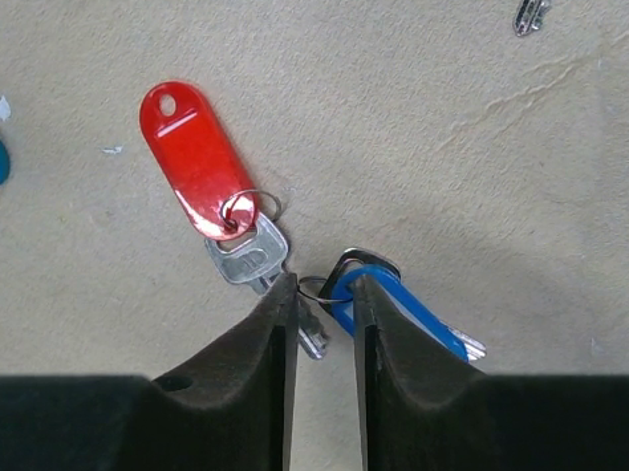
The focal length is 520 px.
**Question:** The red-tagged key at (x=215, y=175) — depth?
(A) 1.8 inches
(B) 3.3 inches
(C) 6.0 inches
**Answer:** (C)

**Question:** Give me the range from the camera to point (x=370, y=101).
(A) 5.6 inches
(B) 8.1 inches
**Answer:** (A)

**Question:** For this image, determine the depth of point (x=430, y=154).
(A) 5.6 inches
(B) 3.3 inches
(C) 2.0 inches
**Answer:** (A)

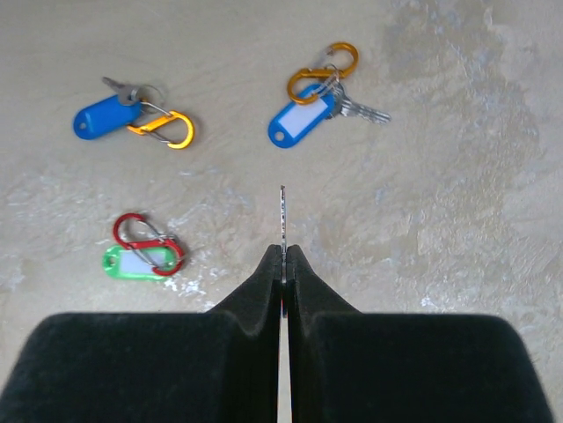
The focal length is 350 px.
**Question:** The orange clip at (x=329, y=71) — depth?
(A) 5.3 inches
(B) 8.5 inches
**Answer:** (B)

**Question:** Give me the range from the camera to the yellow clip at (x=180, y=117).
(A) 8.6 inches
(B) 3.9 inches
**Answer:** (A)

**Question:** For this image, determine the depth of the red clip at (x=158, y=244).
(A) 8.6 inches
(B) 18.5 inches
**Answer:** (A)

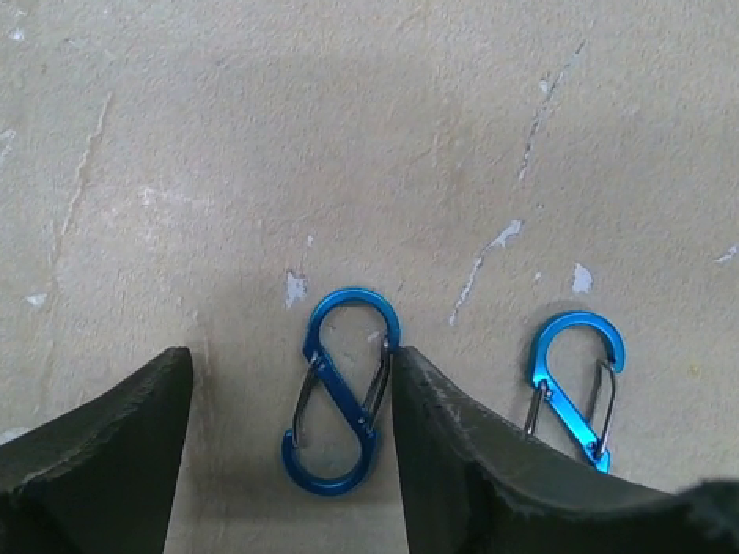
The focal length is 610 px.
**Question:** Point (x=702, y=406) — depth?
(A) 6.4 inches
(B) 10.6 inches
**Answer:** (A)

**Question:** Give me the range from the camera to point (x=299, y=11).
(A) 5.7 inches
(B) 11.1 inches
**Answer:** (A)

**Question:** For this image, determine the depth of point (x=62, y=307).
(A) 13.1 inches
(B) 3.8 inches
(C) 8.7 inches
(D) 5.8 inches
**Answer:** (D)

